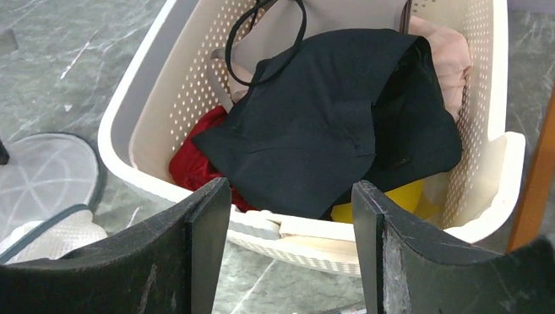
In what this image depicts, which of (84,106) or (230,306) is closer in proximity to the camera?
(230,306)

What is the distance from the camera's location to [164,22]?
0.30 m

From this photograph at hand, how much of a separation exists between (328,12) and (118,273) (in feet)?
0.96

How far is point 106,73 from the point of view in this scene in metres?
0.57

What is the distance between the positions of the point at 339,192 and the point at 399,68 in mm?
131

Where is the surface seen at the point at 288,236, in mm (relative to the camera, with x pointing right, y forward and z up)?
(7, 211, -45)

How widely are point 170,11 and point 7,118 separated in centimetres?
40.2

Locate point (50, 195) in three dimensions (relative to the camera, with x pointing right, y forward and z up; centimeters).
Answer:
(-28.2, 47.8, -4.7)

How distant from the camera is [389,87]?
0.28 meters

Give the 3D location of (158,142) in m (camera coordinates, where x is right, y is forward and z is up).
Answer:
(-0.094, 0.298, 0.012)

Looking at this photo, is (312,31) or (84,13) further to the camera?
(84,13)

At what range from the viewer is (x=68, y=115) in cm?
53.9

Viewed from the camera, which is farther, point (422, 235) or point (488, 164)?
point (488, 164)

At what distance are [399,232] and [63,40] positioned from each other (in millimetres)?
695

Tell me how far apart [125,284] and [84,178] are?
0.47m

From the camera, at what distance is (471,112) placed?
311 millimetres

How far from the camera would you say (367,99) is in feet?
0.79

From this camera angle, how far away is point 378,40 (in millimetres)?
272

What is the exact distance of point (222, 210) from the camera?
139 millimetres

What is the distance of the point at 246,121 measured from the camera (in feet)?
0.99

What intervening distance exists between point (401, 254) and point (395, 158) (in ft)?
0.65

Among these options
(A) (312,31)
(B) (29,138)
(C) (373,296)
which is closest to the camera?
(C) (373,296)

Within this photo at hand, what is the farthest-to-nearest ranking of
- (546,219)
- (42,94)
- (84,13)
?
1. (84,13)
2. (42,94)
3. (546,219)
